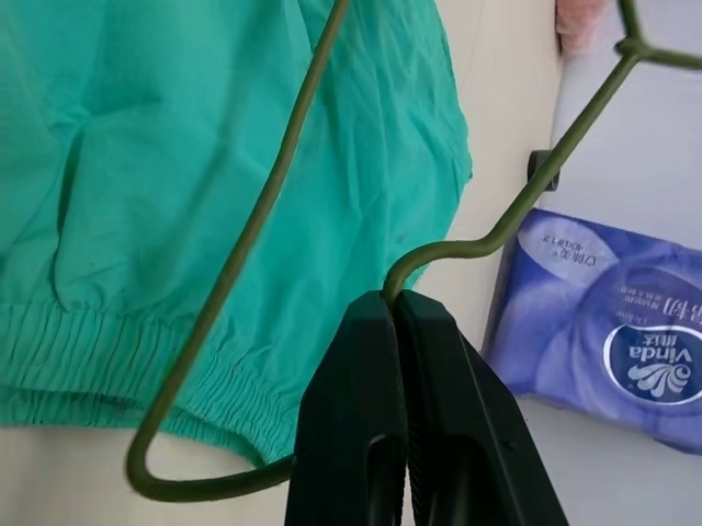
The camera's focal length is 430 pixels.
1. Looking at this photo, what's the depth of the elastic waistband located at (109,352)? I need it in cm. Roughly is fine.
14
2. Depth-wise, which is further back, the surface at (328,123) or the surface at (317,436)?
surface at (328,123)
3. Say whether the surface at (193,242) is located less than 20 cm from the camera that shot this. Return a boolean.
true
